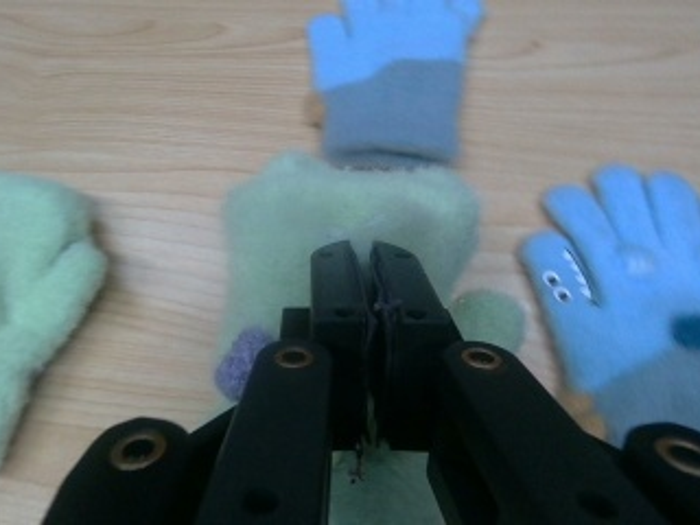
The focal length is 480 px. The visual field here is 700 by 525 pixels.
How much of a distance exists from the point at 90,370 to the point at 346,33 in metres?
0.198

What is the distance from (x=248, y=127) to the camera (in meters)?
0.224

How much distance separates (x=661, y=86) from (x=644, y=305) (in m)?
0.123

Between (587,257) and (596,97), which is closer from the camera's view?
(587,257)

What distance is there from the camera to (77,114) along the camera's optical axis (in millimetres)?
228

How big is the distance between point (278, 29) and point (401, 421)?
9.49 inches

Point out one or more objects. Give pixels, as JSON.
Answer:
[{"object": "fuzzy pale-green mitten", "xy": [353, 219]}]

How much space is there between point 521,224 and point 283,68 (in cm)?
14.0

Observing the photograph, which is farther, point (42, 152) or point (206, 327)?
point (42, 152)

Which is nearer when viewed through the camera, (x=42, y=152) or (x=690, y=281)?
(x=690, y=281)

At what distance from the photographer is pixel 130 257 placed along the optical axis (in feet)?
0.632

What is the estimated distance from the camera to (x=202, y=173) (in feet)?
0.694

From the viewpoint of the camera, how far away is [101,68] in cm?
24.3

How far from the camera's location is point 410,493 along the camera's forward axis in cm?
8.4

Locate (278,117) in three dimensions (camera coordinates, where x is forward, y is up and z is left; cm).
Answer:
(22.7, 7.0, 3.5)

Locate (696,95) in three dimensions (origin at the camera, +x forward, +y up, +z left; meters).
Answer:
(0.232, 0.078, -0.160)

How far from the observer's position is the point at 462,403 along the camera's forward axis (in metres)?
0.062

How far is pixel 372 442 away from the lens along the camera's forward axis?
0.263ft
